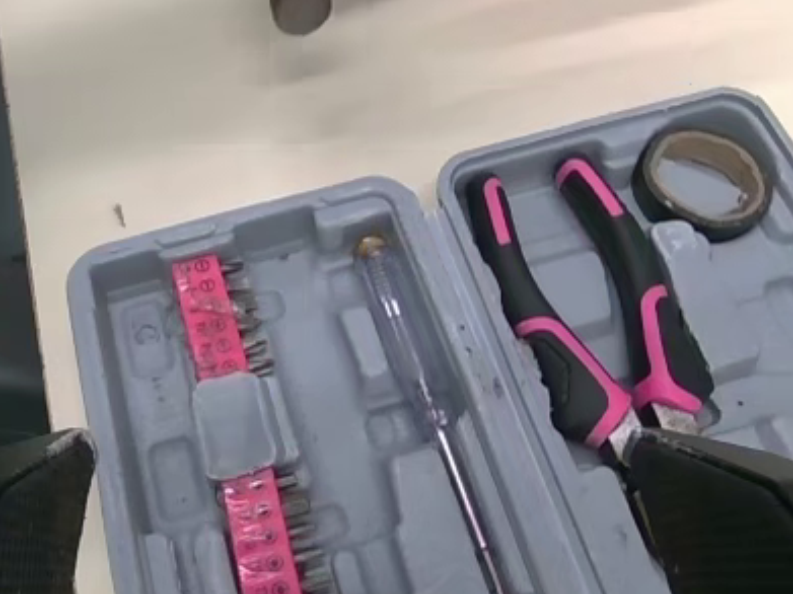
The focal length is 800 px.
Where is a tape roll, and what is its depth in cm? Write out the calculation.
Position in the image: (714, 153)
Edge pixels: (639, 163), (767, 204)
Size in the image = sqrt((767 - 639)**2 + (204 - 163)**2) = 134 px
True size ~ 4.3 cm
Distance = focal length * true size / size in the image = 800 * 4.3 / 134 = 25.7 cm
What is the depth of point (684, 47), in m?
0.31
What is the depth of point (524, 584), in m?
0.22
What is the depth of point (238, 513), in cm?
23.0
